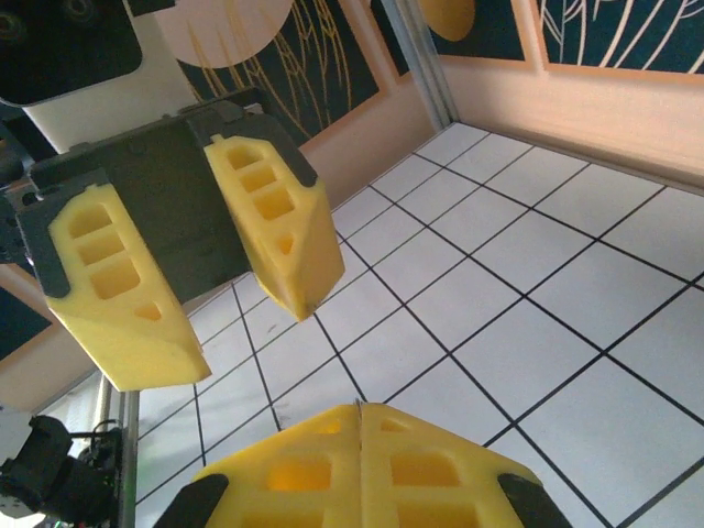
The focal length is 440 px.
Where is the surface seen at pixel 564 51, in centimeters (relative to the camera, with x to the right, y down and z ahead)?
(25.2, -25.7, 50.9)

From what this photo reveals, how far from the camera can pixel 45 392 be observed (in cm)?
78.7

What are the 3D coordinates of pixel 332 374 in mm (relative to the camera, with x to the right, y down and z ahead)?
(-22, 124, 508)

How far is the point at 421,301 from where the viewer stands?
52.1cm

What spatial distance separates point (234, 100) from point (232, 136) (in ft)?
0.123

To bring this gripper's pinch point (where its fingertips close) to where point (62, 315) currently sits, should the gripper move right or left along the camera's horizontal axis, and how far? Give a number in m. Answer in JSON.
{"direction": "left", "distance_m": 0.071}

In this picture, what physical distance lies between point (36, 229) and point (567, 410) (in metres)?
0.380

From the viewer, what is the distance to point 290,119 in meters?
0.743

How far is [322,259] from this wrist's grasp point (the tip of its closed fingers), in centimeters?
4.9

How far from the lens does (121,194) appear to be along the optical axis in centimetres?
14.6

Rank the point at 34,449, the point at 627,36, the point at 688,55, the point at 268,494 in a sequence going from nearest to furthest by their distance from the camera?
the point at 268,494 < the point at 688,55 < the point at 627,36 < the point at 34,449

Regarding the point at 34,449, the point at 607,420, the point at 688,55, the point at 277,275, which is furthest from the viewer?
the point at 34,449

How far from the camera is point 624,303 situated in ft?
1.306

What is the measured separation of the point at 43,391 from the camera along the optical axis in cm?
78.4

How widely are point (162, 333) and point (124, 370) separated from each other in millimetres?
20

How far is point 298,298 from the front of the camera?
0.111 metres

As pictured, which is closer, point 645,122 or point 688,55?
point 688,55

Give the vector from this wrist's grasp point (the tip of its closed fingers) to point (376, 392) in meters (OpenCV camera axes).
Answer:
(0.025, 0.097, 0.368)

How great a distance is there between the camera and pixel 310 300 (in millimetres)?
115

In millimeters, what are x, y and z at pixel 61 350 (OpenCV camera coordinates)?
(-515, 145, 763)

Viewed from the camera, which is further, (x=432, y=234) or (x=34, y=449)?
(x=432, y=234)

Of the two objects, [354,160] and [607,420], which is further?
[354,160]

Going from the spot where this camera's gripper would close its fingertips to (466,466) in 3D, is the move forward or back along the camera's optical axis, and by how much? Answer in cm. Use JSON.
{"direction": "back", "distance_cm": 2.8}

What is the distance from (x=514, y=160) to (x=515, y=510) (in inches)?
25.28

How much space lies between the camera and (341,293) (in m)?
0.605

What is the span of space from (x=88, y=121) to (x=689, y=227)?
50.0 cm

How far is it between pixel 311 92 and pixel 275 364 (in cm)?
45.8
